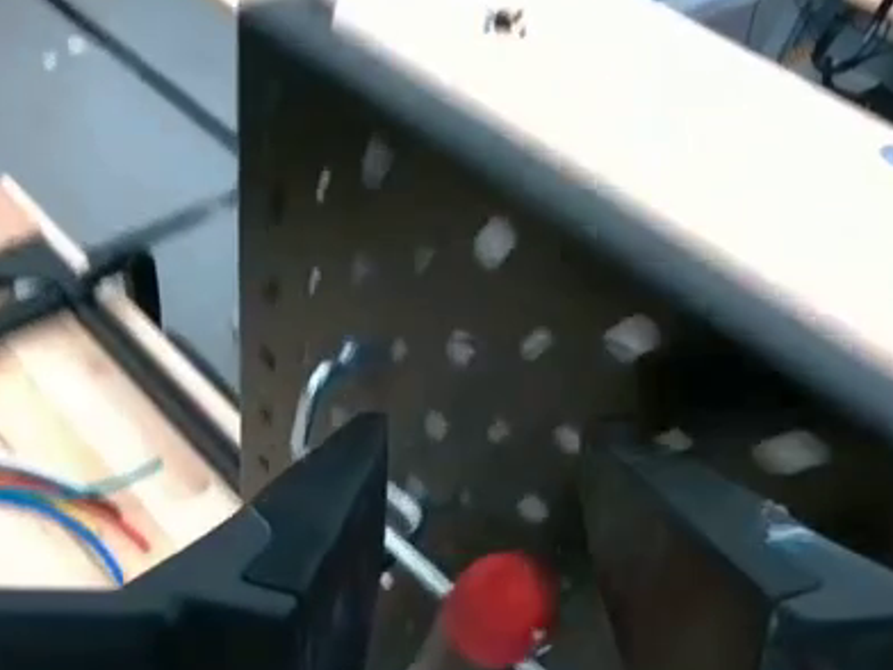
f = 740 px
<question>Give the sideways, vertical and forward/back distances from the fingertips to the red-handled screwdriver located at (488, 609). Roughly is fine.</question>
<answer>Left by 0 centimetres / down by 2 centimetres / back by 1 centimetre</answer>
